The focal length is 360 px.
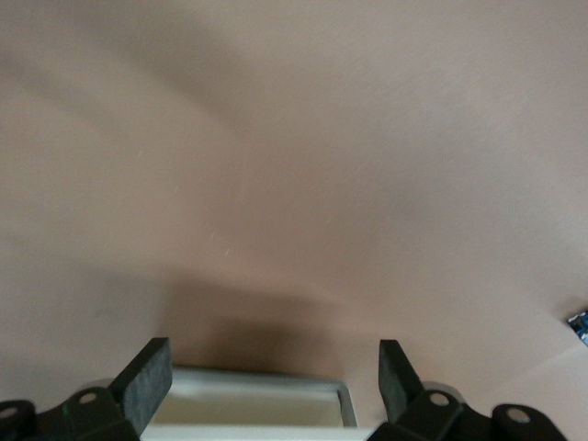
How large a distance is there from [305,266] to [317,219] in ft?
0.210

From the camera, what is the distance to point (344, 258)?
38.3 centimetres

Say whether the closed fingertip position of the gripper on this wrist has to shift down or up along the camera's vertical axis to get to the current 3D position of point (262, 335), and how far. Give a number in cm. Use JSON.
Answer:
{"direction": "down", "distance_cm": 8.0}

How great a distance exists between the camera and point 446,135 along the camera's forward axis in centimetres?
30.6

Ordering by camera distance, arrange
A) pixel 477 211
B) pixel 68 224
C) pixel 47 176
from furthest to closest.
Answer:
pixel 477 211
pixel 68 224
pixel 47 176

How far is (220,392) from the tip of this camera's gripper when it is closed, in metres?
0.373

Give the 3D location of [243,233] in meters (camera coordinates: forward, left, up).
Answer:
(0.354, 0.053, -0.009)

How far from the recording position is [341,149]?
0.307 meters

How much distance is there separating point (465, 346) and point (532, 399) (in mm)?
241

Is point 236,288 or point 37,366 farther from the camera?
point 37,366

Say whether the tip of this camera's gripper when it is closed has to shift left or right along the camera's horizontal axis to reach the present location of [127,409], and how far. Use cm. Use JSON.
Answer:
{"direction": "left", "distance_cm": 4.5}

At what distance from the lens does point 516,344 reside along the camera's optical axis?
50.8 centimetres

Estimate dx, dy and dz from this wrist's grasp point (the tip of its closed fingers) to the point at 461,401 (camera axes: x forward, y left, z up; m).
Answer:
(-0.055, -0.061, 0.008)

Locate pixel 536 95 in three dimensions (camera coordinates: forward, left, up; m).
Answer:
(0.289, -0.196, 0.106)

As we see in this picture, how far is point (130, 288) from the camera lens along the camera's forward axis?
1.272 feet

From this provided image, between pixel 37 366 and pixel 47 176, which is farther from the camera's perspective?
pixel 37 366

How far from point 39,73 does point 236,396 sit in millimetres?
438

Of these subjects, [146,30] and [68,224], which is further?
[68,224]

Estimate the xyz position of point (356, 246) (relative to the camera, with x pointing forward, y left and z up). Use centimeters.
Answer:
(37.4, -6.3, -2.3)

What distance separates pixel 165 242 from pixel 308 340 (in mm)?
229

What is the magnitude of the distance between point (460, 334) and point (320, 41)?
16.50 inches

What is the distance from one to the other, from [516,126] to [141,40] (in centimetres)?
30.7

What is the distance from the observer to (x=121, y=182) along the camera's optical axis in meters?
0.312

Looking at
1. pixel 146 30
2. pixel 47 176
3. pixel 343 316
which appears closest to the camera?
pixel 146 30

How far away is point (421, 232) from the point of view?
36.9 cm

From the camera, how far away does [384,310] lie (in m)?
0.441

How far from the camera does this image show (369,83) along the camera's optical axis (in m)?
0.275
